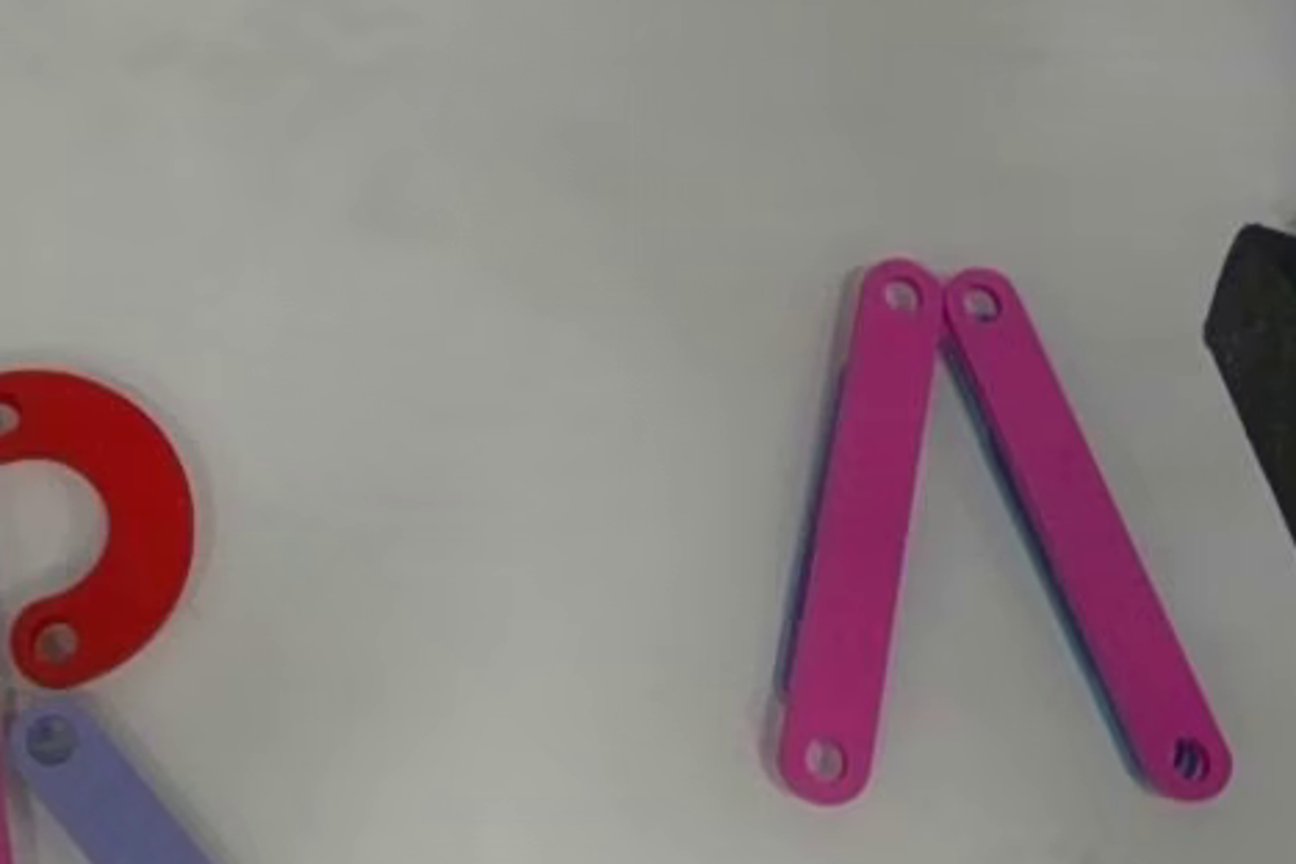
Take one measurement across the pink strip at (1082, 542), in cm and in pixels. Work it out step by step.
Real size ~ 13.1 cm
Endpoints: (959, 274), (1201, 799)
Size in the image = sqrt((1201 - 959)**2 + (799 - 274)**2) = 578 px
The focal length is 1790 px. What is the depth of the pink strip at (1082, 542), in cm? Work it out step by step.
Distance = focal length * real size / size in the image = 1790 * 13.1 / 578 = 40.6 cm
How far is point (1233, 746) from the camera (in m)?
0.408
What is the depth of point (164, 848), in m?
0.357
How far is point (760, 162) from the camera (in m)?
0.451
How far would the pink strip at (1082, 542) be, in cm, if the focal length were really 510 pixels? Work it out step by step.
Distance = focal length * real size / size in the image = 510 * 13.1 / 578 = 11.6 cm
